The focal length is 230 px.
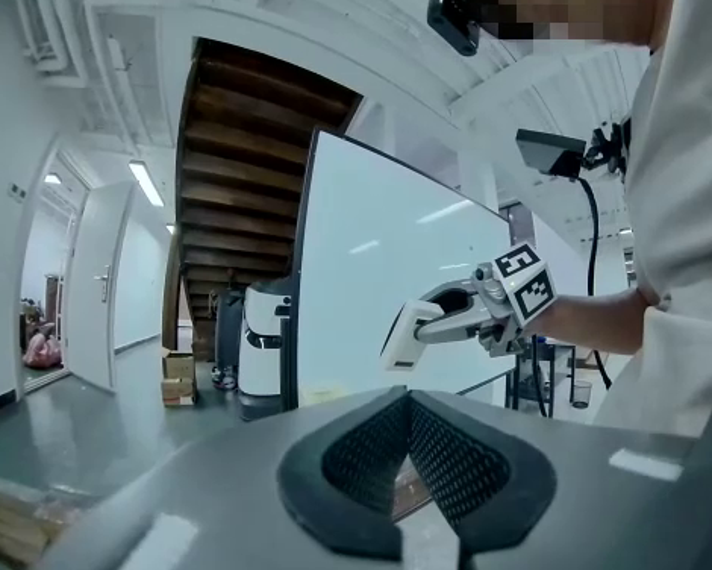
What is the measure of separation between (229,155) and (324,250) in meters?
1.815

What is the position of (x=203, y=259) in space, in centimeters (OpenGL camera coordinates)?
(-168.5, 26.3, -238.4)

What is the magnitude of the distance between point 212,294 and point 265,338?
142.1 centimetres

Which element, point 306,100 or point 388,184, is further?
point 306,100

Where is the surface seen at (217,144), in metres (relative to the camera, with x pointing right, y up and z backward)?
(-1.143, 1.082, -1.574)

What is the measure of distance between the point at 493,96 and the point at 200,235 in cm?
288.2

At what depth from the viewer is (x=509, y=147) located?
180.5cm

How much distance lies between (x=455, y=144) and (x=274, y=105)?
152.5cm

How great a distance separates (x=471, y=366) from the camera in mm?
852

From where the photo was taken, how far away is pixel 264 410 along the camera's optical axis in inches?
56.58

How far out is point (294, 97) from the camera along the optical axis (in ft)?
4.735

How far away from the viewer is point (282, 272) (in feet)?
9.241

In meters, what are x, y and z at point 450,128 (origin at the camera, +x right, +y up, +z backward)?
(0.711, 1.278, -1.507)

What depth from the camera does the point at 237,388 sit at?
85.80 inches

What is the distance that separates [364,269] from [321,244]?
5.46 inches

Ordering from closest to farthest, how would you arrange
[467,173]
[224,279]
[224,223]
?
[467,173] → [224,223] → [224,279]

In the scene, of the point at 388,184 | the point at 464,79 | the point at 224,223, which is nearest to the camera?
the point at 388,184

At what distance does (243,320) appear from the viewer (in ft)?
5.820

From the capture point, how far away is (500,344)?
0.277 m

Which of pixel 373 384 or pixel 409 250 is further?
pixel 409 250

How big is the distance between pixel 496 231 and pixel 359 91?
131.7 cm

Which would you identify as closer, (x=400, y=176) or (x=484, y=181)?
(x=400, y=176)

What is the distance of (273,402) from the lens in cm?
147.8
